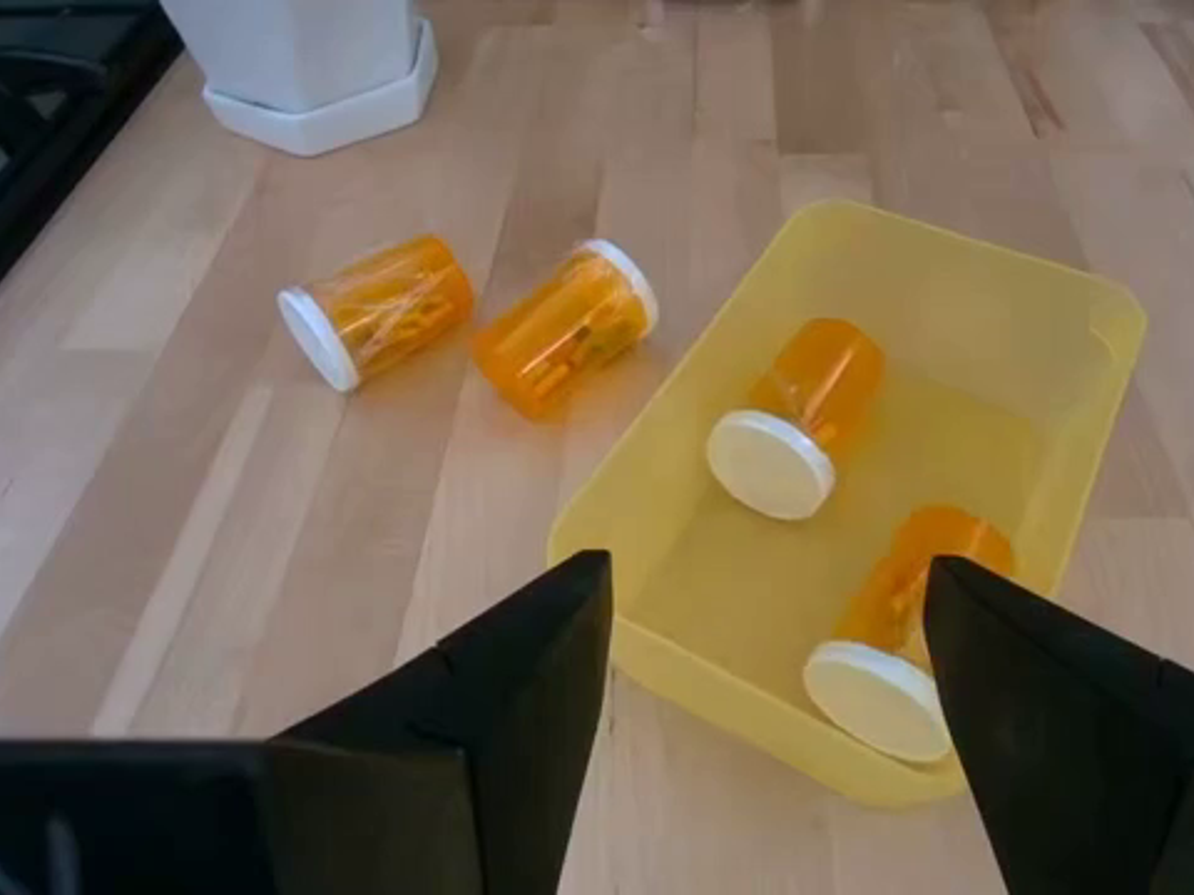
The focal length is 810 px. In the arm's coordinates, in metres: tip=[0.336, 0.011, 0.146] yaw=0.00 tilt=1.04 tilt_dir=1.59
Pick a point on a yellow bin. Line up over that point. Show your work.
Yellow bin: at (1008, 334)
Spot straight below the gripper: (747, 870)
Offset right in the picture ~ 0.103 m
Offset up in the picture ~ 0.174 m
Picture right, in the arm's axes = (cos(yaw), sin(yaw)) = (cos(0.00), sin(0.00)) = (1.000, 0.000)
Picture up, in the arm's axes = (-sin(yaw), cos(yaw)) = (0.000, 1.000)
Move = offset right * picture right + offset up * picture up = 0.103 * (1.000, 0.000) + 0.174 * (0.000, 1.000) = (0.103, 0.174) m
Target = tip + move = (0.336, 0.011) + (0.103, 0.174) = (0.439, 0.185) m
Distance to move = sqrt(0.103**2 + 0.174**2) = 0.202 m
Lined up already (within 0.02 m)? 0.202 >= 0.02, so no
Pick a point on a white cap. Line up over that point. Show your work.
White cap: at (312, 331)
Spot straight below the gripper: (747, 870)
Offset right in the picture ~ -0.165 m
Offset up in the picture ~ 0.180 m
Picture right, in the arm's axes = (cos(yaw), sin(yaw)) = (cos(0.00), sin(0.00)) = (1.000, 0.000)
Picture up, in the arm's axes = (-sin(yaw), cos(yaw)) = (0.000, 1.000)
Move = offset right * picture right + offset up * picture up = -0.165 * (1.000, 0.000) + 0.180 * (0.000, 1.000) = (-0.165, 0.180) m
Target = tip + move = (0.336, 0.011) + (-0.165, 0.180) = (0.171, 0.191) m
Distance to move = sqrt((-0.165)**2 + 0.180**2) = 0.244 m
Lined up already (within 0.02 m)? 0.244 >= 0.02, so no
